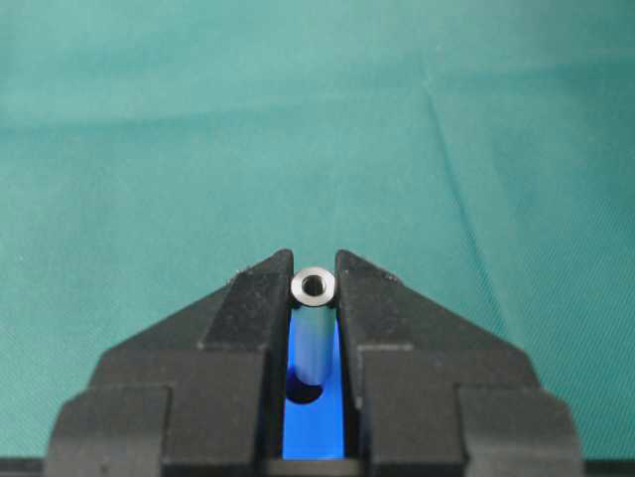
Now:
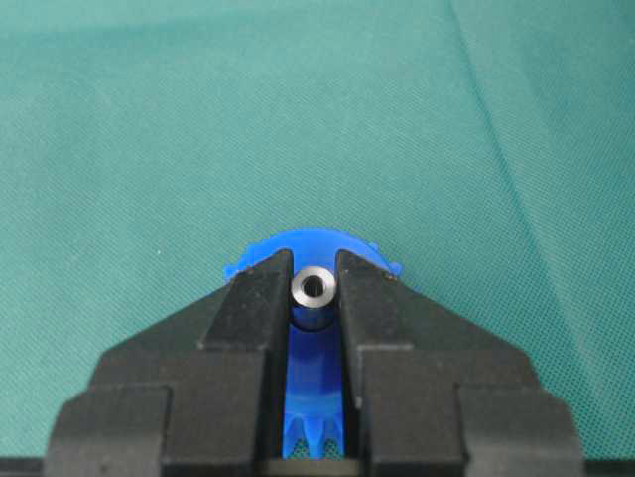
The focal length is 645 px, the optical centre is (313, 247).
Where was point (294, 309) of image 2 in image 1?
moved
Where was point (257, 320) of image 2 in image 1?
on the gripper
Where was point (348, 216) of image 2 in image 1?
hidden
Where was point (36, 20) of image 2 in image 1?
[64, 114]
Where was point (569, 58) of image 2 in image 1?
[534, 154]
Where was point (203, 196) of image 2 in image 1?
[210, 275]
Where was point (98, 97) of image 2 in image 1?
[119, 185]
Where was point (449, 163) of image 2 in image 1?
[428, 248]
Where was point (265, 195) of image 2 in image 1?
hidden
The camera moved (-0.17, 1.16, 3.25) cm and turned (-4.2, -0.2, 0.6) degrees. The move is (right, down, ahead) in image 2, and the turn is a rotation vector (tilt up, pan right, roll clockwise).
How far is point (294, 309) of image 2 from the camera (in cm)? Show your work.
Same point in image 1: it moved, so can't triangulate
Depth by eye ≈ 14.2 cm
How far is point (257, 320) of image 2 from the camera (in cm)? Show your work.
Same point in image 1: it moves with the camera, so can't triangulate
Depth by eye ≈ 10.8 cm
